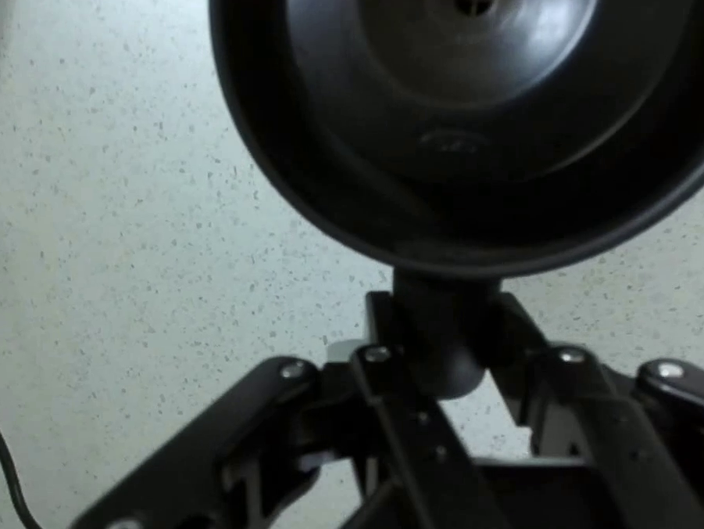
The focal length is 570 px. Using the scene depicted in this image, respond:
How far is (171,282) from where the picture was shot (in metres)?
0.36

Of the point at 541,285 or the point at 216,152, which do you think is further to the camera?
the point at 216,152

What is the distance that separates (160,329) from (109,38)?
0.596 feet

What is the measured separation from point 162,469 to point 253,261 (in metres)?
0.26

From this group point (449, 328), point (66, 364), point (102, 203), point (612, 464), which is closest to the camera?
point (612, 464)

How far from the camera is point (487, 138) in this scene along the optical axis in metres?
0.14

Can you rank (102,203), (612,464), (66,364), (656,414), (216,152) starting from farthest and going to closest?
(66,364)
(102,203)
(216,152)
(656,414)
(612,464)

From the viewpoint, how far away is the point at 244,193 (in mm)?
338

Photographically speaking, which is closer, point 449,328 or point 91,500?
point 449,328

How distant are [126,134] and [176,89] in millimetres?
44

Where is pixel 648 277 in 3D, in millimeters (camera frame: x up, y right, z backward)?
(-7, 150, -296)

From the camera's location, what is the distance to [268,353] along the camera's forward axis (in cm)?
35.2

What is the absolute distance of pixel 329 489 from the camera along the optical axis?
1.174ft

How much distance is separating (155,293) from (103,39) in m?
0.16

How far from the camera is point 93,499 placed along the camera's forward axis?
0.40 m

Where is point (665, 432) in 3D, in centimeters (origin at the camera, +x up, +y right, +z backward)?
(-3.4, 6.3, -11.8)

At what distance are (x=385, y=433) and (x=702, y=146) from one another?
85 mm

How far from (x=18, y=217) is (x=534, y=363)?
367 millimetres

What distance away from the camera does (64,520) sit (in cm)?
41.4

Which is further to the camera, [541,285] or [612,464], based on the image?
[541,285]

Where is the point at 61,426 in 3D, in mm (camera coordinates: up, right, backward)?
(-115, -206, -400)

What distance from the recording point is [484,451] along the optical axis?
332 mm

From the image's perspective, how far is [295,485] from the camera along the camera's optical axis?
0.12 metres
